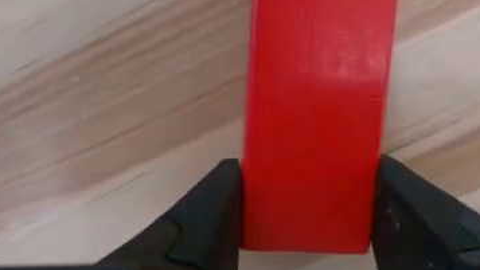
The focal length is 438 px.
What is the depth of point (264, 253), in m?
0.118
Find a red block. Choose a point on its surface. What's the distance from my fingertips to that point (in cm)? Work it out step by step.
Where the fingertips would meet: pixel (301, 175), depth ≈ 10.9 cm
Red block: pixel (319, 87), depth ≈ 9.1 cm
Forward = object depth − fingertip depth = 9.1 − 10.9 = -1.8 cm
Right of the fingertips ≈ 0.2 cm
Down from the fingertips ≈ -2.1 cm
Distance = √(forward² + right² + down²) = √((-1.8)² + 0.2² + (-2.1)²) = 2.8 cm
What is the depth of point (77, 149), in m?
0.112
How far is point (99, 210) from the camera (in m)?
0.114
